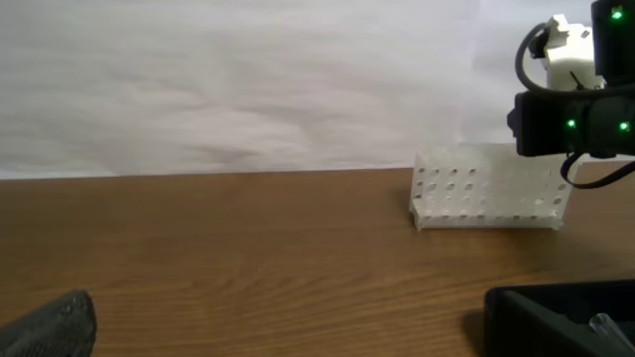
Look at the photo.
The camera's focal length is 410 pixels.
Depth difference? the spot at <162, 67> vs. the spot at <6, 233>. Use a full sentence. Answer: Relative to the spot at <6, 233>, the spot at <162, 67> is further back by 8.0 cm.
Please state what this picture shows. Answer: The picture shows a brown wood-grain tabletop with a white perforated container, part of a black robotic device and a black object near its edges, against a white backdrop.
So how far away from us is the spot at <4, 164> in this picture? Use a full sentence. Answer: The estimated depth of the spot at <4, 164> from the camera is 61.6 cm.
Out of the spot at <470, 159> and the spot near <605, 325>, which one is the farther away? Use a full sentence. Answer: Seen from the camera, of the spot at <470, 159> and the spot near <605, 325> the further one is the spot at <470, 159>.
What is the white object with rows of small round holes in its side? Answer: A perforated plastic basket
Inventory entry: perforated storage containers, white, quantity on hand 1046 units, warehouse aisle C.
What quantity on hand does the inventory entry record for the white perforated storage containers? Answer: 1046 units
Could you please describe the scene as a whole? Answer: A brown wood-grain surface fills the lower part of the view, and a wrinkled white sheet forms the backdrop. On the right are a white container with holes, black robotic hardware with green lights and cables, and a black object in the lower corner. A dark gripper finger appears at the lower left, and much of the tabletop is empty.
